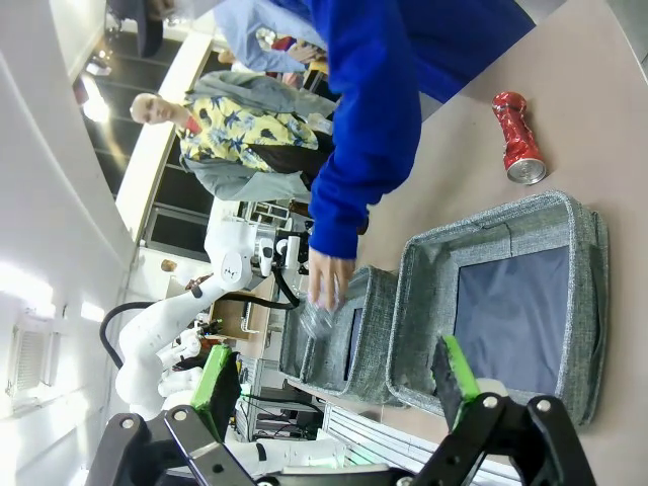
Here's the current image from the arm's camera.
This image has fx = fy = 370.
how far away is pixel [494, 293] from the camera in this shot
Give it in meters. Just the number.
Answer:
0.438
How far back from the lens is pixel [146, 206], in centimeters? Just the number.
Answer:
565.7
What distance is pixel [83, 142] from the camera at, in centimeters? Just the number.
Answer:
287.1
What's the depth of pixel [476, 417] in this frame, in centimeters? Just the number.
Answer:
9.1
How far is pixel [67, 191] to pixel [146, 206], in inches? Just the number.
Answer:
117.6
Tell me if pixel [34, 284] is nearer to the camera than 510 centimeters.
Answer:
Yes
